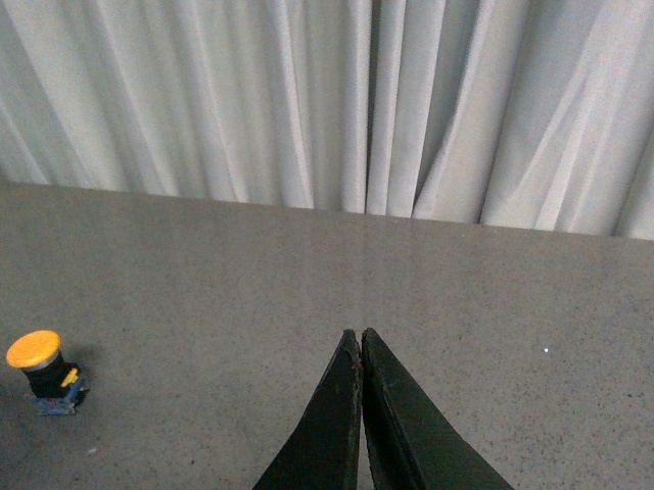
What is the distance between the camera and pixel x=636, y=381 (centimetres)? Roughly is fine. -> Roughly 37 cm.
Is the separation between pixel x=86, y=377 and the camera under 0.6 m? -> Yes
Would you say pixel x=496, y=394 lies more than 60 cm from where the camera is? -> No
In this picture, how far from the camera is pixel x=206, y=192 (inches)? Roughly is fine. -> That's 29 in.
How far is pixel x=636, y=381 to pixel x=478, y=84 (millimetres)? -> 368 mm or so.
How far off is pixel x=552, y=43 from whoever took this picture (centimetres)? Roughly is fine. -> It's roughly 45 cm from the lens.
